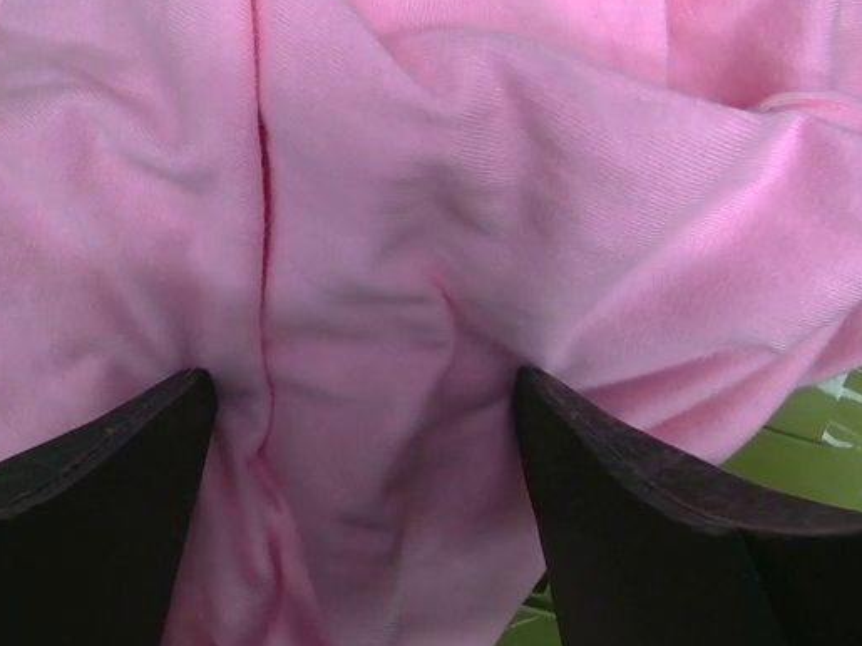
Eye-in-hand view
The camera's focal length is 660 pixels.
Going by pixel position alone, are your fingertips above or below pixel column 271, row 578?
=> above
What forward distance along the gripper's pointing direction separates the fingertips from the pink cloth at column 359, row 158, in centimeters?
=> ~2.1 cm
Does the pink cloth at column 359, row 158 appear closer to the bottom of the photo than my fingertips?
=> no
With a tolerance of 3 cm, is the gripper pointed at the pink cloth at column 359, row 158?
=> no
